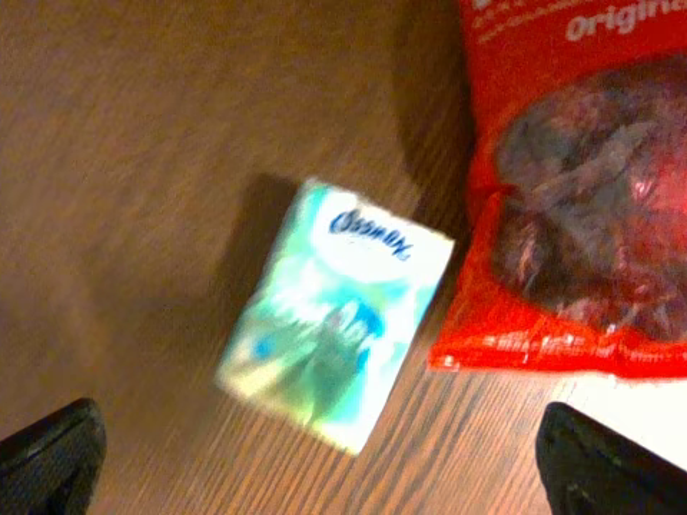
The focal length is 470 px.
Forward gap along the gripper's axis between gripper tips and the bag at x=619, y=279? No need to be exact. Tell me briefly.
Close to 0.05 metres.
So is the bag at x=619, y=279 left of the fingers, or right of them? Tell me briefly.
right
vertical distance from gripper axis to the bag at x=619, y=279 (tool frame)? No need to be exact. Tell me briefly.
Nudge it 0.01 metres up.
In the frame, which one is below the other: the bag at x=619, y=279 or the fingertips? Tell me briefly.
In the frame, the fingertips are below the bag at x=619, y=279.
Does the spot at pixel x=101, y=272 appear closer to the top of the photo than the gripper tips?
Yes.
